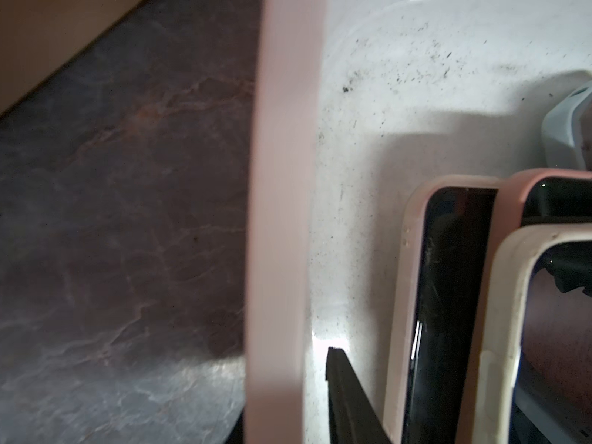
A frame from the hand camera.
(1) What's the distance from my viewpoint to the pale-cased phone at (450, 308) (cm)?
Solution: about 9.6 cm
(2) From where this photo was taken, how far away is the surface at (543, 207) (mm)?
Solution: about 81 mm
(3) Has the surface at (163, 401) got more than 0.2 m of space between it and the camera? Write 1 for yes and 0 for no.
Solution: 0
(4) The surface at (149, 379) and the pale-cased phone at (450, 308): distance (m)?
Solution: about 0.129 m
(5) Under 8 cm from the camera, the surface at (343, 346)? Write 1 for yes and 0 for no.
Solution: 0
